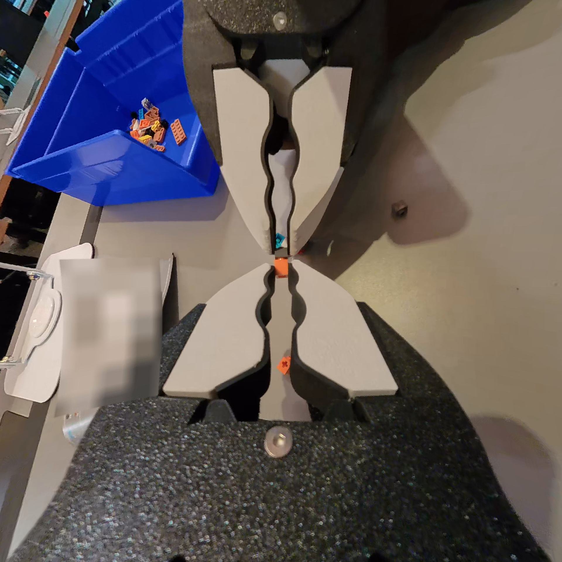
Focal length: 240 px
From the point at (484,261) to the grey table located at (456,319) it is 3.8 cm.
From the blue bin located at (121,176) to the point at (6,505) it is 42.0 cm.
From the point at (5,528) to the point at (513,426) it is 51.2 cm.
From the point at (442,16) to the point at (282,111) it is 18.5 cm.
